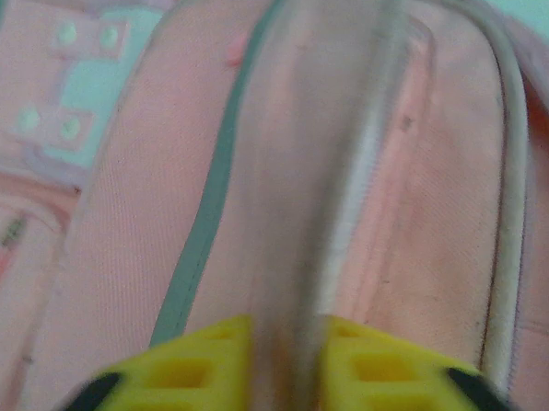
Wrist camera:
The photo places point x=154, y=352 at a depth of 7 cm.
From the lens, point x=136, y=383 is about 6 cm away.
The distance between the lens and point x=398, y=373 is 7 cm.
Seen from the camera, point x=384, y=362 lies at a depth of 7 cm.
